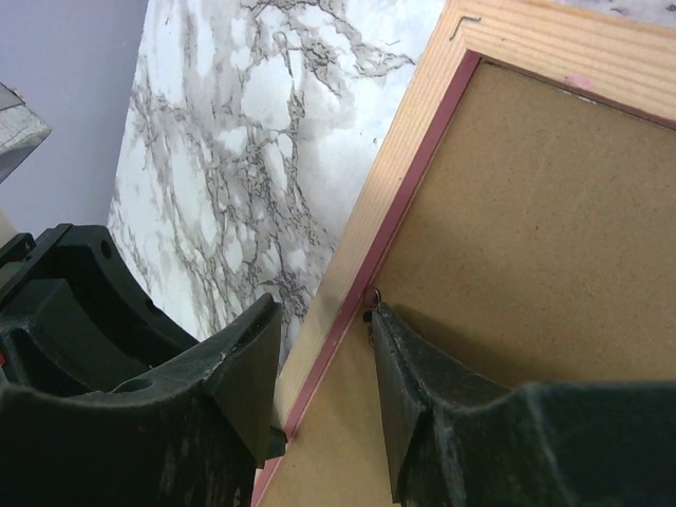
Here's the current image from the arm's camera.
[request] Estimate how far from the lens the surface at column 42, row 104 is. Give it in m. Number only.
[reply] 0.448
[request] I'd like the distance from the camera to the surface at column 573, row 302. Give it in m. Number only.
[reply] 0.107
[request] Can you tell me whether the surface at column 655, row 233 or the surface at column 243, row 63 is closer to the camera?
[reply] surface at column 655, row 233
[request] For this image, determine the depth of the surface at column 205, row 277. Give it in m. Number only.
[reply] 0.297
[request] How much distance separates the camera from the surface at column 83, row 339 in m? Number only.
[reply] 0.132
